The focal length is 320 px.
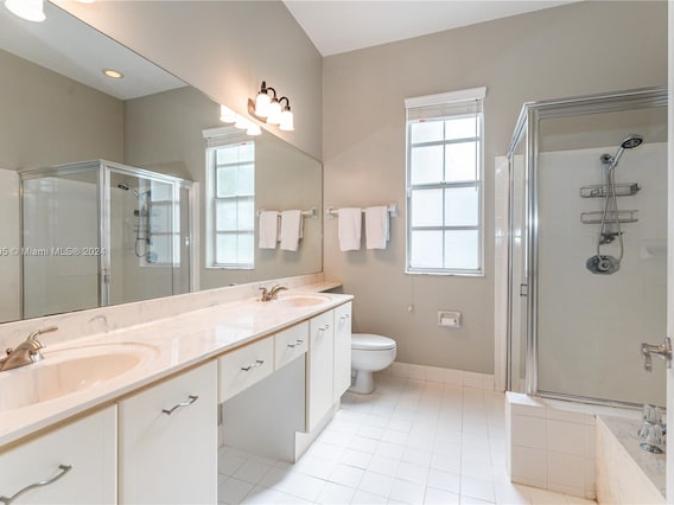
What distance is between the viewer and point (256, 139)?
2.14 m

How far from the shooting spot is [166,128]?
4.81 feet

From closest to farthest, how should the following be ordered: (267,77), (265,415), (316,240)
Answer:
1. (265,415)
2. (267,77)
3. (316,240)

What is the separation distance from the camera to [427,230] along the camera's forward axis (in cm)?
281

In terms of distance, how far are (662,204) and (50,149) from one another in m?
3.06

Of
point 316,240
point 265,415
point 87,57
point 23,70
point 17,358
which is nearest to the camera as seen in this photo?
point 17,358

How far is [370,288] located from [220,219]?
154 cm

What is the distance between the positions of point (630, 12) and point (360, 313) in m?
3.00

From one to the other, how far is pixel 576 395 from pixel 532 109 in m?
1.60

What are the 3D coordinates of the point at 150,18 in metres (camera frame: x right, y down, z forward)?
(-0.81, -1.01, 1.37)

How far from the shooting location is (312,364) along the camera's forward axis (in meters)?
1.71

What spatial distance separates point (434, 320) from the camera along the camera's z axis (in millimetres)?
2746

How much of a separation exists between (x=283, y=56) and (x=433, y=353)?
8.79 feet

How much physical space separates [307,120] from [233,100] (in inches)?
40.5

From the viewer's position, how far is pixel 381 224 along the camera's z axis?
9.15ft

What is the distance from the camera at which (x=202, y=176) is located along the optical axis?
1.71 meters

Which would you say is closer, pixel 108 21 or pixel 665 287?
pixel 108 21

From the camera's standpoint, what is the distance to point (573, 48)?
94.6 inches

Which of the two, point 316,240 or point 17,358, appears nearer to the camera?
point 17,358

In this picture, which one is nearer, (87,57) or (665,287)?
(87,57)

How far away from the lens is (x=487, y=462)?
5.73 ft

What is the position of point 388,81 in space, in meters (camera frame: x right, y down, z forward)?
(0.46, -1.53, 2.88)

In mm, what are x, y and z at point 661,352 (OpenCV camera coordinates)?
(719, 222, 720)
